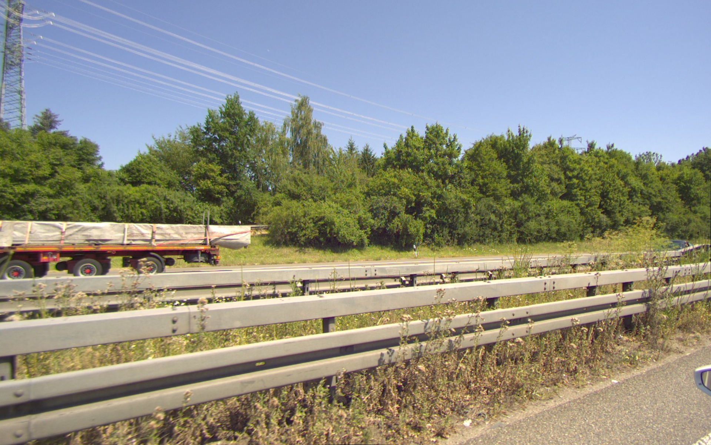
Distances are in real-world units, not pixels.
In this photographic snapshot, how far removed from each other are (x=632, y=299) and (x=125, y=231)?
1475 cm

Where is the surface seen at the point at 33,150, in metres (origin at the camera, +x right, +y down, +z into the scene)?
(-29.58, -6.54, 33.22)

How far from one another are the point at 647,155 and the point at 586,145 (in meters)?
26.3

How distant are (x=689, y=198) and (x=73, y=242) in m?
99.7

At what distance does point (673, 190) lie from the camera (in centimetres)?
7212

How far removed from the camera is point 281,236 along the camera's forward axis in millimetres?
16294

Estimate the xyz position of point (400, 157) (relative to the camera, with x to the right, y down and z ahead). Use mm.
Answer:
(4424, -6818, 38485)

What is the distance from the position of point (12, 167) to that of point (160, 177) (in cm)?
1254

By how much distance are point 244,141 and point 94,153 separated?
16.1 meters

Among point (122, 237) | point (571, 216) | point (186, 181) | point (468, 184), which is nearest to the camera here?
point (122, 237)

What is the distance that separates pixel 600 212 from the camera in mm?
50892

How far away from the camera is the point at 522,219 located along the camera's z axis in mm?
41215

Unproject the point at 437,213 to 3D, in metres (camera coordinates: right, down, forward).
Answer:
(7.53, -1.10, 34.61)

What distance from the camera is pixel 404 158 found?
3835 centimetres

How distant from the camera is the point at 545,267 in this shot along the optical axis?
26.3 feet

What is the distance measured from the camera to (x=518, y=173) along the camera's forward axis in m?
47.5

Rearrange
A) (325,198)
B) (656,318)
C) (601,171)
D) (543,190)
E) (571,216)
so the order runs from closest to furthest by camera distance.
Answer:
(656,318) → (325,198) → (543,190) → (571,216) → (601,171)

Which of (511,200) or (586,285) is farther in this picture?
(511,200)

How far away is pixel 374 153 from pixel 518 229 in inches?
1205

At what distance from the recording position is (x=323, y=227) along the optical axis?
2817cm

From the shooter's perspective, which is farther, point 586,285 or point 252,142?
point 252,142

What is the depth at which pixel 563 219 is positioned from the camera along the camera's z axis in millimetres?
44898

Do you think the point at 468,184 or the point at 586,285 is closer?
the point at 586,285
